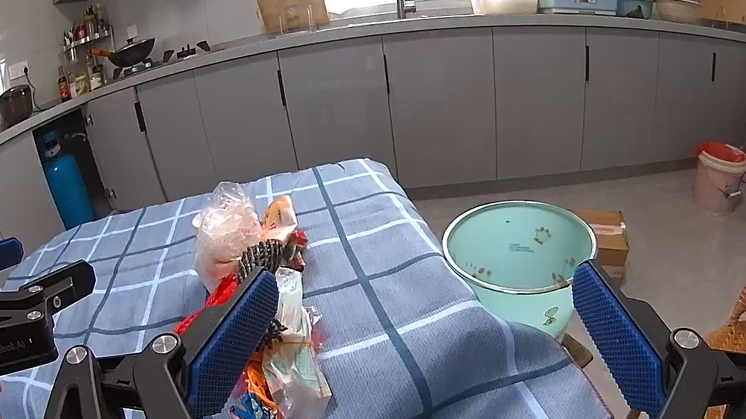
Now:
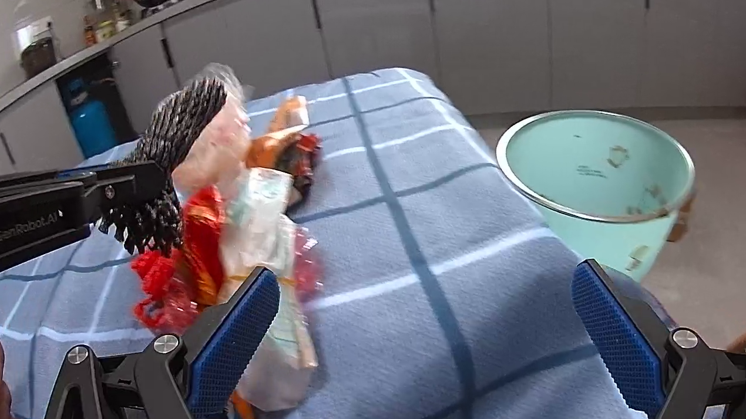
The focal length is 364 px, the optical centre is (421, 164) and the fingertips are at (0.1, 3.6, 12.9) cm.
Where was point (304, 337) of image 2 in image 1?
[322, 378]
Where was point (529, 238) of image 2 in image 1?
[462, 308]
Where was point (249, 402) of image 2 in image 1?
out of view
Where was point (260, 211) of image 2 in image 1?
[287, 300]
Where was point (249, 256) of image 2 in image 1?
[284, 328]
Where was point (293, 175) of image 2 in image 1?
[296, 268]
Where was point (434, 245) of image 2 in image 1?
[398, 314]
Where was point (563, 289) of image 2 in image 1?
[486, 340]
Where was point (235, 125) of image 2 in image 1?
[252, 228]
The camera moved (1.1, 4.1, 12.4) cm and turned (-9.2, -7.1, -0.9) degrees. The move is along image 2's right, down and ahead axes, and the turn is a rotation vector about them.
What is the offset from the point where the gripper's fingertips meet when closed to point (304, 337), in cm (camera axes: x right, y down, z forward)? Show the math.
Same point in image 1: (322, 378)
Lens distortion: too large to triangulate
Depth by eye ≈ 17.8 cm
Right of the camera ≈ -6.5 cm
Down from the camera ≈ 9.6 cm
Offset = (right, down, depth) - fingertips = (-6.5, 9.6, 17.8) - (0.1, 3.6, 12.9) = (-6.6, 6.0, 4.9) cm
Is that point where the fingertips would close? no
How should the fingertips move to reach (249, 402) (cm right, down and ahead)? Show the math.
Same point in image 1: out of view, so can't triangulate
Depth by eye ≈ 15.0 cm
Right of the camera ≈ -9.4 cm
Down from the camera ≈ 13.0 cm
Offset = (right, down, depth) - fingertips = (-9.4, 13.0, 15.0) - (0.1, 3.6, 12.9) = (-9.5, 9.4, 2.1) cm
Is that point where the fingertips would close? no
